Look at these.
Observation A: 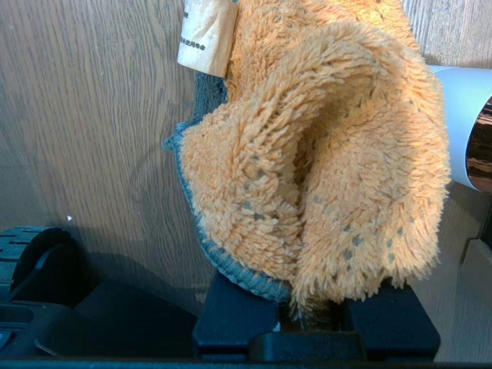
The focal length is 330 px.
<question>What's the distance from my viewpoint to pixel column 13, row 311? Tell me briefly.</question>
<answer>Estimated at 342 mm.</answer>
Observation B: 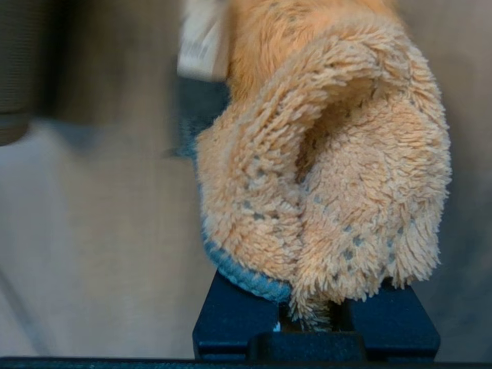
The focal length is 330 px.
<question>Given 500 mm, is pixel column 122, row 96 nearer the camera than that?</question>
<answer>yes</answer>
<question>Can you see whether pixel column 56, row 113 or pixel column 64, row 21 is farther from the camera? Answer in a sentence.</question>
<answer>That's pixel column 56, row 113.</answer>
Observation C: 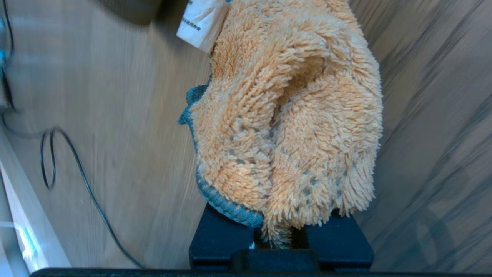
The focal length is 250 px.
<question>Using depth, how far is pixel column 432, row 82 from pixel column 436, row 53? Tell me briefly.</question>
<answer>~14 mm</answer>
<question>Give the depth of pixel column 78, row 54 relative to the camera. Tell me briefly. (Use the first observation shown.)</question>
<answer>Approximately 389 mm.</answer>
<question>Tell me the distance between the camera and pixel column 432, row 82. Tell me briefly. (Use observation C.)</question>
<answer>128 mm from the camera.</answer>
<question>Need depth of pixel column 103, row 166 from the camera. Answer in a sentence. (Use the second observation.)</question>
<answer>It's 255 mm away.</answer>
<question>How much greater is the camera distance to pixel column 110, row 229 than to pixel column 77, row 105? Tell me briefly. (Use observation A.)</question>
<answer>About 75 mm.</answer>
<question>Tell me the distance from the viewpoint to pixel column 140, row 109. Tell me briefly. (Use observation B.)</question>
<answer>Around 216 mm.</answer>
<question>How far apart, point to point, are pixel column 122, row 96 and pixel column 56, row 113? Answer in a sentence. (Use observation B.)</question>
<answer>It comes to 63 mm.</answer>
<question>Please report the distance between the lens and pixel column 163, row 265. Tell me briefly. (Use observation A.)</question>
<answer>508 mm, roughly.</answer>
